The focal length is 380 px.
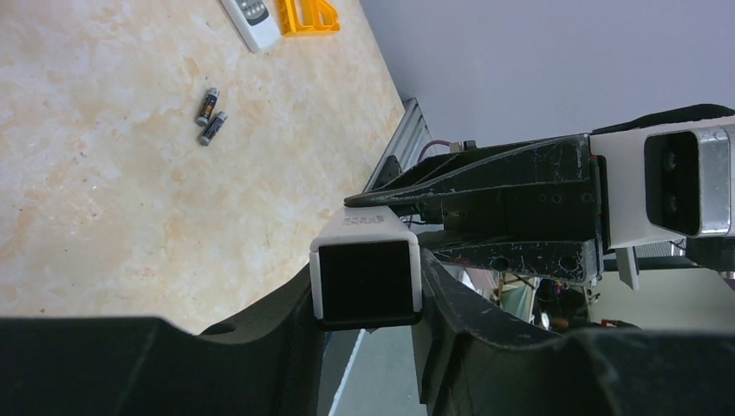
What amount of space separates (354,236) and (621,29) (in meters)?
0.758

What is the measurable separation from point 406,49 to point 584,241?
0.693 metres

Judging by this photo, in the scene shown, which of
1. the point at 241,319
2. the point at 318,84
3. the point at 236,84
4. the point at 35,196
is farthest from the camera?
the point at 318,84

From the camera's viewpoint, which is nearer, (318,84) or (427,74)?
(318,84)

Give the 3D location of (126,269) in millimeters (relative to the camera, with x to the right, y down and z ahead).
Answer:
(-194, 49, 291)

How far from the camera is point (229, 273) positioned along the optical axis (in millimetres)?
372

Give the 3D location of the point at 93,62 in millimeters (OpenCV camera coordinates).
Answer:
(-219, -113, 288)

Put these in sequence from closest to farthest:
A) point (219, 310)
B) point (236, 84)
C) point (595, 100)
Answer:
point (219, 310), point (236, 84), point (595, 100)

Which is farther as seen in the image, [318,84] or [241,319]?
[318,84]

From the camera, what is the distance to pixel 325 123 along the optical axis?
54.7 centimetres

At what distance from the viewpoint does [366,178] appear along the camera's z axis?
628 mm

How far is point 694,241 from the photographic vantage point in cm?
15.6

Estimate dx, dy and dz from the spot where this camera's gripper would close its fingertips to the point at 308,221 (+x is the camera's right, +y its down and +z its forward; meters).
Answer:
(-0.085, -0.002, 0.337)

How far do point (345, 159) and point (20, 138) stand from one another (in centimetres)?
38.7

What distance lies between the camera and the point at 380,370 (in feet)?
1.909

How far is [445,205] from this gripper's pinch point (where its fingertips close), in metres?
0.110

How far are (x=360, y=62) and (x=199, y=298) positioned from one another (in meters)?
0.482

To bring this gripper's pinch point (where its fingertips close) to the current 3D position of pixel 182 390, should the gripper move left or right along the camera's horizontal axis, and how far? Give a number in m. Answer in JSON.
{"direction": "left", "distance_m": 0.020}

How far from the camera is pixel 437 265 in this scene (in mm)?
136

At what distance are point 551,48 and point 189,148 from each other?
0.657 m

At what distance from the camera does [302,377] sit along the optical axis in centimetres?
9.1

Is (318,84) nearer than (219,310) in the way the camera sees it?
No

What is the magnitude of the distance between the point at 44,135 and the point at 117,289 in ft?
0.394

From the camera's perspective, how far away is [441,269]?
0.131m

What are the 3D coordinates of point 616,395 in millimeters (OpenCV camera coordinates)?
(21, 16, 32)

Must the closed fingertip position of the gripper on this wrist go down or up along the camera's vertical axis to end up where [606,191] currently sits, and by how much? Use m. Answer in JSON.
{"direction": "up", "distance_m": 0.028}

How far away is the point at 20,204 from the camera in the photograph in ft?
0.789
